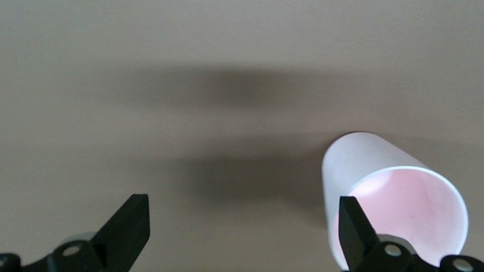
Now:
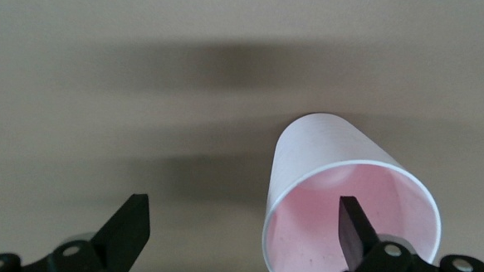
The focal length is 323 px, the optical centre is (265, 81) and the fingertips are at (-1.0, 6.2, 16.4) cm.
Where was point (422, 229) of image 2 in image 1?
[450, 231]
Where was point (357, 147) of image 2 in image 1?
[393, 157]
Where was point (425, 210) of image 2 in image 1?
[453, 212]
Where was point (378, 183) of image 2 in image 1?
[412, 188]
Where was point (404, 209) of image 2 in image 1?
[434, 212]
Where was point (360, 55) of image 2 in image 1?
[396, 85]
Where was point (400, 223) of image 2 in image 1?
[430, 225]
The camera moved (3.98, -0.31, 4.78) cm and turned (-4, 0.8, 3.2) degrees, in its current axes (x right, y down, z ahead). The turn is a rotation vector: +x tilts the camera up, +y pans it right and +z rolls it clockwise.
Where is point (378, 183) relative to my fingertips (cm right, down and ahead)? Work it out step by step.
In image 1: (412, 188)
Lens distortion: small
Without the rotation = (412, 188) rotated by (4, -0.8, -3.2) degrees = (409, 155)
Shift in x = 409 − 378 = 31 px
Pixels from centre = 409 − 265 = 144 px
Depth = (focal length × move right − pixels from centre × move ahead) ÷ shift = (323 × 3.98 − 144 × 4.78) ÷ 31 = (1285.54 − 688.32) ÷ 31 = 597.22 ÷ 31 = 19.3 cm
Right of the camera = (x − centre x) × depth ÷ focal length = (378 − 265) × 19.3 ÷ 323 = 6.8 cm
Down from the camera = (y − centre y) × depth ÷ focal length = (183 − 81) × 19.3 ÷ 323 = 6.1 cm
Offset = (right, down, depth) − fingertips = (6.8, 6.1, 19.3) − (-1.0, 6.2, 16.4) = (7.8, -0.1, 2.9) cm
Between the fingers? no
